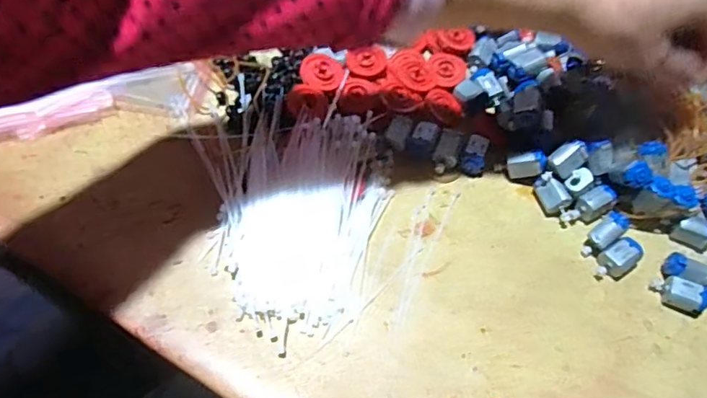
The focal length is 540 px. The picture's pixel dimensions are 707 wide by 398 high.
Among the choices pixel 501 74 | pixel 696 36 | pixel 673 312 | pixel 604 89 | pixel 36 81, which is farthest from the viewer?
pixel 501 74

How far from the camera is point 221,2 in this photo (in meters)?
0.25

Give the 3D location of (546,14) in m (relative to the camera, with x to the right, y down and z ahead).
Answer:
(0.106, -0.101, 0.294)

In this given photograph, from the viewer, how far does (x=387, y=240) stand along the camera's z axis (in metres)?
0.37

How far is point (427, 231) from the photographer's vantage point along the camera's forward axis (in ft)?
1.24

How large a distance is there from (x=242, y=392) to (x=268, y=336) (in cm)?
3.5

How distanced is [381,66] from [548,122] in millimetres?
136

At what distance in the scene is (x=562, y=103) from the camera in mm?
401

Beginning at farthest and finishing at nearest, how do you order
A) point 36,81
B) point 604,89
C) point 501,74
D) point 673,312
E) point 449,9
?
1. point 501,74
2. point 604,89
3. point 673,312
4. point 449,9
5. point 36,81

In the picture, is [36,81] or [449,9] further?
[449,9]

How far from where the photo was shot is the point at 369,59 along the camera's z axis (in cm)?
43.3

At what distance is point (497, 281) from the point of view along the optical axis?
36.1 cm

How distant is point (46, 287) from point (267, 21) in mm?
313

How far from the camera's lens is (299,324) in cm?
33.5

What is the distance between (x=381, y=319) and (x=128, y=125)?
0.23 metres

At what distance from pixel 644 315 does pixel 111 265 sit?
35.2 centimetres

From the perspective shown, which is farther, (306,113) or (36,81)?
(306,113)

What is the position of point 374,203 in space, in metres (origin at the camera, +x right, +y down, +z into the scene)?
(0.015, 0.003, 0.383)

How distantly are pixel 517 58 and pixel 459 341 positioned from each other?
223 mm

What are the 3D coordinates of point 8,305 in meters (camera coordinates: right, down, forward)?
(-0.266, 0.083, 0.430)

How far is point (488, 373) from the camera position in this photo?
1.079ft

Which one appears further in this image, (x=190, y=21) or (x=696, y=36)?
(x=696, y=36)

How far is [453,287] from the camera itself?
0.36 metres
